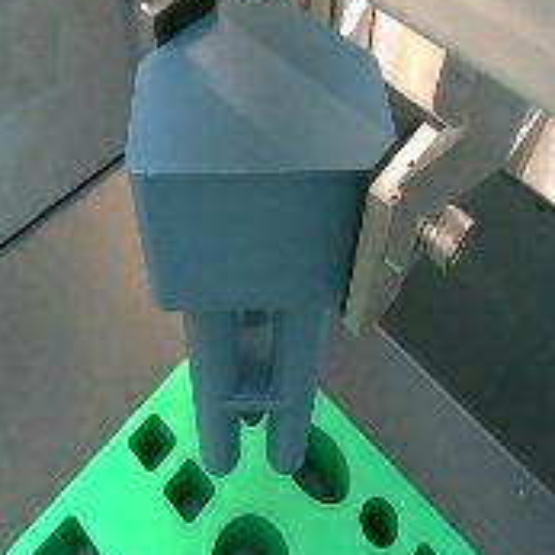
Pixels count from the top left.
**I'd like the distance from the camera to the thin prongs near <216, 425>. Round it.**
~20cm.

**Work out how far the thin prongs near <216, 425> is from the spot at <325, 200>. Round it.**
~10cm.

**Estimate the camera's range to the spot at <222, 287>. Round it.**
~14cm.

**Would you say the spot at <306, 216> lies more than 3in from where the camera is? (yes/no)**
Yes.

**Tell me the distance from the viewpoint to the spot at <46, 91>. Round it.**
~51cm.

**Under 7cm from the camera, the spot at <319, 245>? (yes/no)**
No.

